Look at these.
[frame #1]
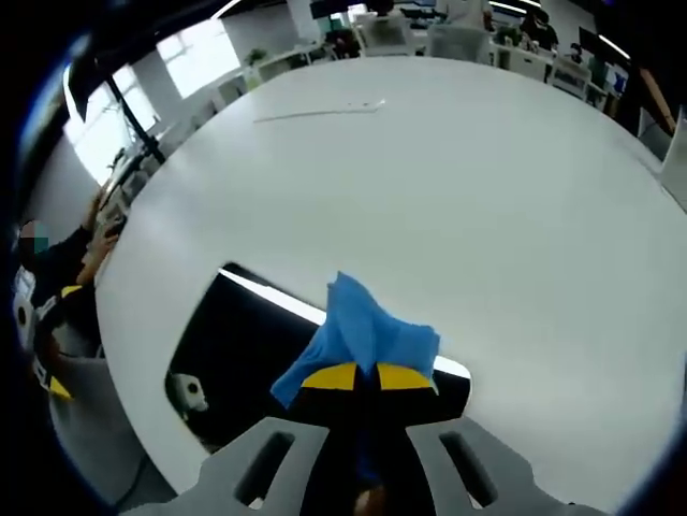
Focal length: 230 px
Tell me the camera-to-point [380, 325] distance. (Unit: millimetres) 115 millimeters
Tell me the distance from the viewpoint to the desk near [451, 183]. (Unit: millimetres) 195 millimeters
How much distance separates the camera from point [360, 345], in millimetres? 110 millimeters
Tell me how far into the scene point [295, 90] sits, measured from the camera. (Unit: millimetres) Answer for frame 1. 481 millimeters
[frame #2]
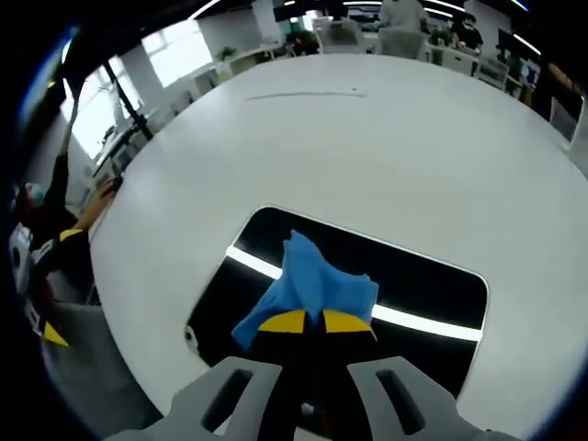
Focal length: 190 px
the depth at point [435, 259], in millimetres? 129 millimeters
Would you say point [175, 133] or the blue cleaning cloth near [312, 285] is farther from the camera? Point [175, 133]
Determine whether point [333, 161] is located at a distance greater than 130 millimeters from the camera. Yes
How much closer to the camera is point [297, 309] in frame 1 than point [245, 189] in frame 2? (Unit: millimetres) 62 millimeters
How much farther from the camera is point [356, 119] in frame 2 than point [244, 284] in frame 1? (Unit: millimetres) 78 millimeters
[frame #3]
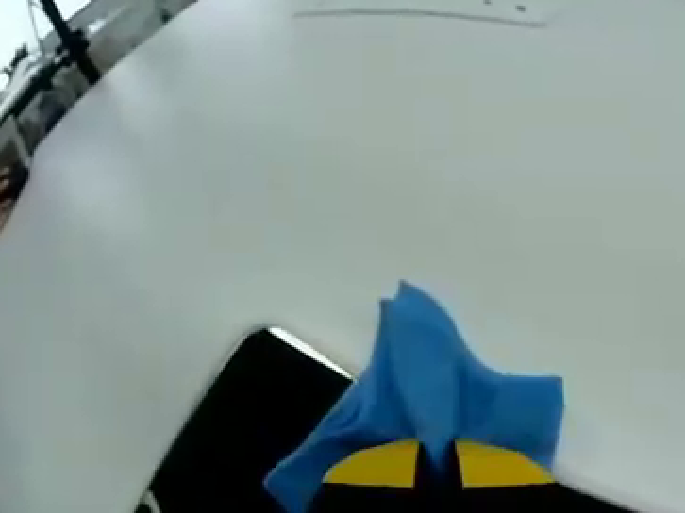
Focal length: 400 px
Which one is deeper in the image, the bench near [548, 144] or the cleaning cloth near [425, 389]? The bench
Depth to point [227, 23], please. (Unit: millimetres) 487 millimeters
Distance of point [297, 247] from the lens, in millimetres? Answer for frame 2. 129 millimeters
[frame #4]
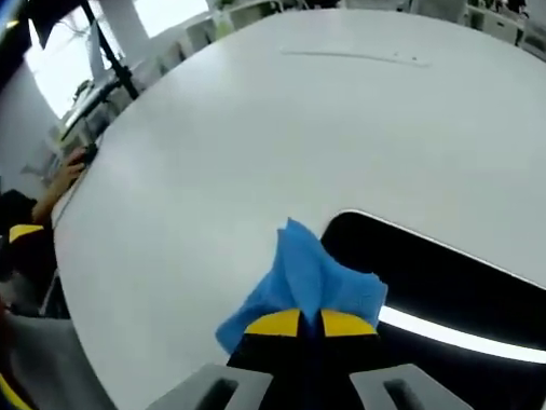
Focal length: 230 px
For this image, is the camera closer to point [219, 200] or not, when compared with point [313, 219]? No
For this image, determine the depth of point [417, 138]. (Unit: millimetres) 181 millimeters
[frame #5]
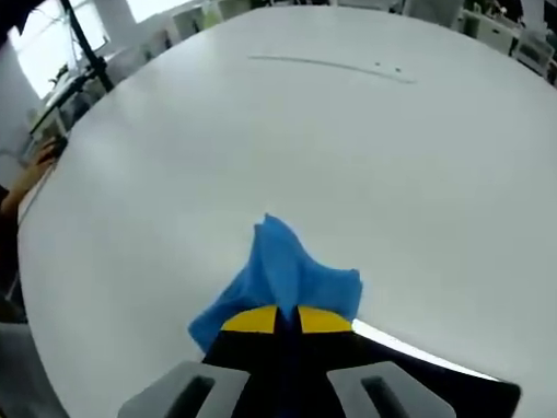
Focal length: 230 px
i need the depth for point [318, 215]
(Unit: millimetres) 167 millimeters
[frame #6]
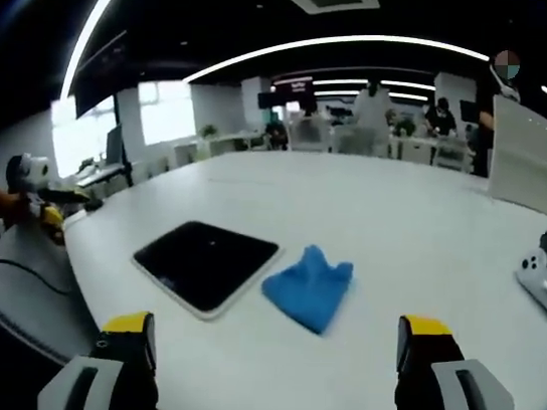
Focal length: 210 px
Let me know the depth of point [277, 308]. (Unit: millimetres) 216 millimeters
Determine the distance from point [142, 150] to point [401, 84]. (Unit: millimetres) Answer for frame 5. 353 millimeters
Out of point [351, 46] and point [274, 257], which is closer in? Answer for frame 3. Point [274, 257]
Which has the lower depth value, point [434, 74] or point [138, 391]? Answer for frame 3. Point [138, 391]
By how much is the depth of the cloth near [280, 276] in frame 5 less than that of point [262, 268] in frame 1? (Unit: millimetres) 69 millimeters
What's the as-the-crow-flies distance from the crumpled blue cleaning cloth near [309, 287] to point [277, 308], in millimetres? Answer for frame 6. 43 millimeters
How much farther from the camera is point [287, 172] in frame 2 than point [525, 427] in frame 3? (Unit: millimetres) 122 millimeters
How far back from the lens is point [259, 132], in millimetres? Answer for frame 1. 357 millimeters
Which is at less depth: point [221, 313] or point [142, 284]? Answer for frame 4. Point [221, 313]
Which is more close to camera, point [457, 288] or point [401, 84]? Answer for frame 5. Point [457, 288]
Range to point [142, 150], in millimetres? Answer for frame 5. 257 millimeters
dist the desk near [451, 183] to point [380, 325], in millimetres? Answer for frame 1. 157 millimeters
